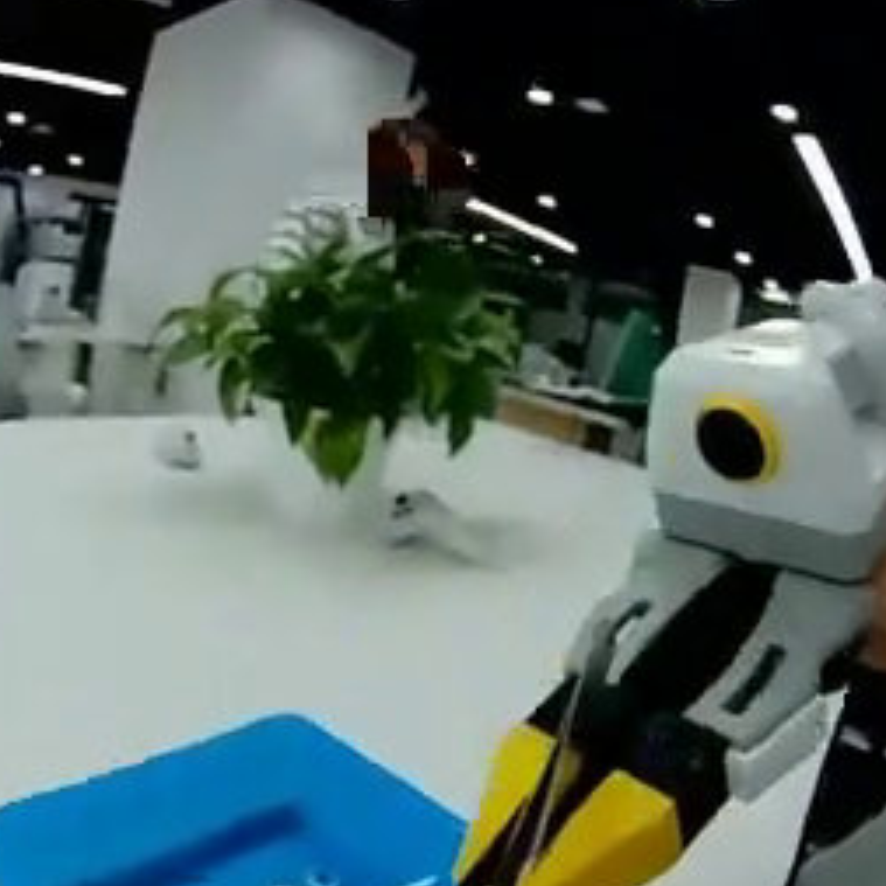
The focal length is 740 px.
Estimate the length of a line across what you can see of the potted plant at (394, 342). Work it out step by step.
True size ≈ 34.1 cm
Opposite edges: (217, 398), (508, 307)
Size in the image = √((508 - 217)² + (398 - 307)²) = 305 px
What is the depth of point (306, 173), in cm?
285.1
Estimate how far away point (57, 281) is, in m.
3.17
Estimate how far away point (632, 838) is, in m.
0.15
